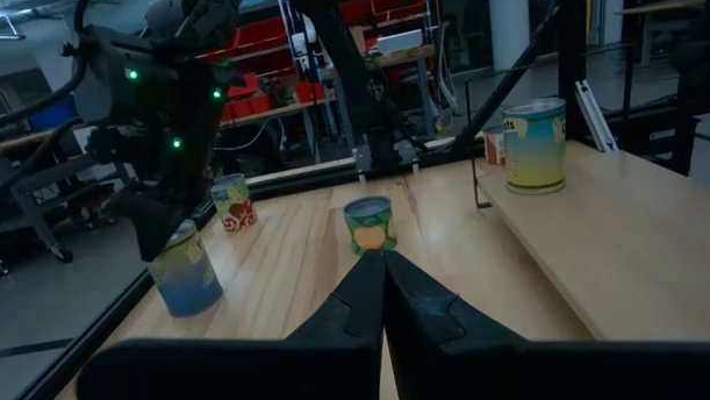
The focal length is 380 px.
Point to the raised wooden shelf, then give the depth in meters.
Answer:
[585, 244], 0.338 meters

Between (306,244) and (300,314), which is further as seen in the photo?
(306,244)

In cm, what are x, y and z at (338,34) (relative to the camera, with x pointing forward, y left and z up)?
(61.0, 2.7, 26.7)

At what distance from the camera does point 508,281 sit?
1.215 ft

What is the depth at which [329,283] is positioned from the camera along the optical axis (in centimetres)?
43.9

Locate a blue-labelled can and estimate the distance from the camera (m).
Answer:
(186, 263), 0.422 m

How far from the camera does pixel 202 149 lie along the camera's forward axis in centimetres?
37.8

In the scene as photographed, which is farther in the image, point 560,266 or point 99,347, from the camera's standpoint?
point 99,347

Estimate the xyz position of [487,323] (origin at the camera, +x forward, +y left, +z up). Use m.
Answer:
(0.064, -0.023, -0.021)

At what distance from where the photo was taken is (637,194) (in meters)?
0.402

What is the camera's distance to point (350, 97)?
67.5 centimetres

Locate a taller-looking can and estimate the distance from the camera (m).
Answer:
(533, 144), 0.430 m

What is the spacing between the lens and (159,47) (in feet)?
1.036

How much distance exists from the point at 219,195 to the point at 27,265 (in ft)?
10.998

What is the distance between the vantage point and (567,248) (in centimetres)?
33.7

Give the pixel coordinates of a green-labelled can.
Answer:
(370,223)

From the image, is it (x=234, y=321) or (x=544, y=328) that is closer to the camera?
(x=544, y=328)

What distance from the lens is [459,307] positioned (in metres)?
0.071

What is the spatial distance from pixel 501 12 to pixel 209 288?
4.389 m

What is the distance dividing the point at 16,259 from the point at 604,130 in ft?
13.779

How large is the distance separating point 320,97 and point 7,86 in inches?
146.03
